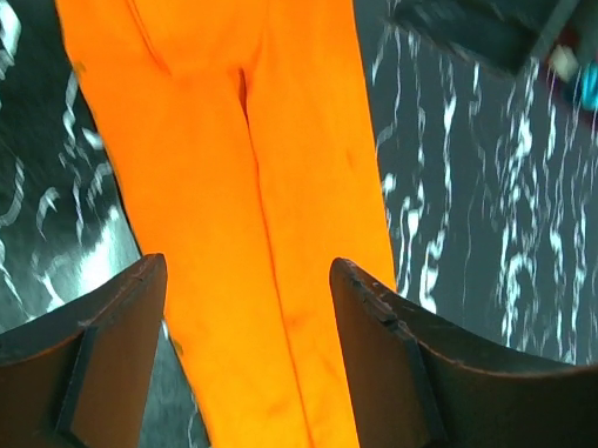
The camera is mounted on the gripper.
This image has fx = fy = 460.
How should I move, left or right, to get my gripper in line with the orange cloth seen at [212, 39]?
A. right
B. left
B. left
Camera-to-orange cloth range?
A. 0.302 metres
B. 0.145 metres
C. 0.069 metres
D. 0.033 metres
A. 0.302 metres
